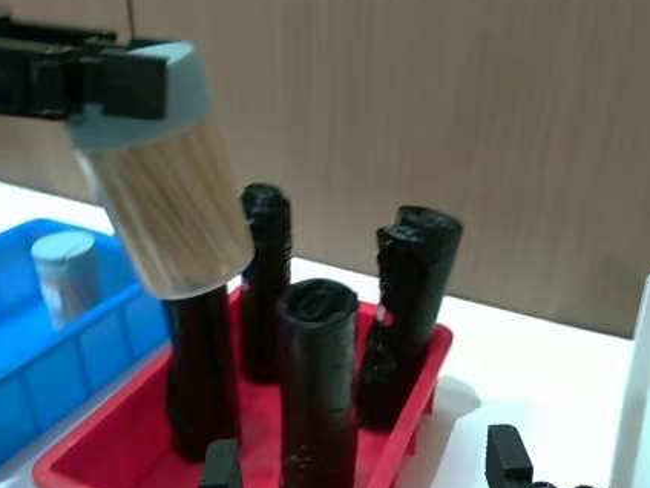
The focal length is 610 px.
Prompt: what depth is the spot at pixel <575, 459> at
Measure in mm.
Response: 430 millimetres

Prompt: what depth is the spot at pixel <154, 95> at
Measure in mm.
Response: 180 millimetres

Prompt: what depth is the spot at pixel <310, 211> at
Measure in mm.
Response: 667 millimetres

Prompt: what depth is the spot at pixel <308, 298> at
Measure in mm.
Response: 315 millimetres

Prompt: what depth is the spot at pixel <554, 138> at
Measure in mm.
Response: 524 millimetres

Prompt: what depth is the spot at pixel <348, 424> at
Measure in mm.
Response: 332 millimetres

